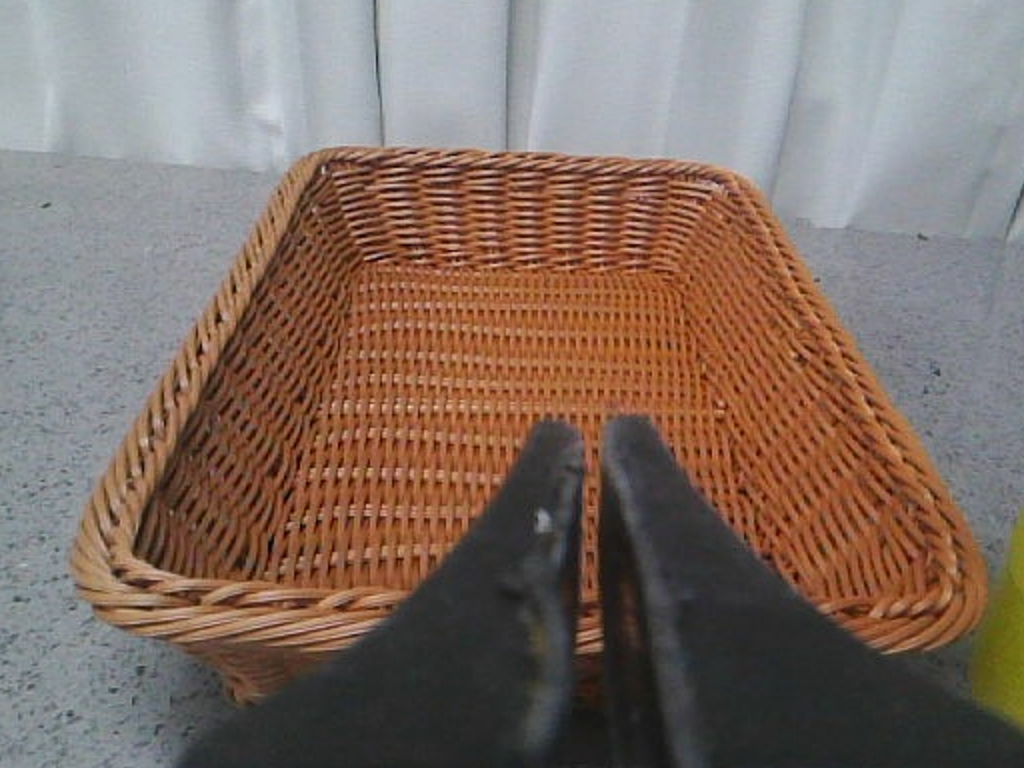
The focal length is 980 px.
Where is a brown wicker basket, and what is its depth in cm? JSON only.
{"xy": [417, 305], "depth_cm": 48.4}
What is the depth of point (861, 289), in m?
0.59
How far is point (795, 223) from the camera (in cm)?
67.6
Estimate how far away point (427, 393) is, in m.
0.41
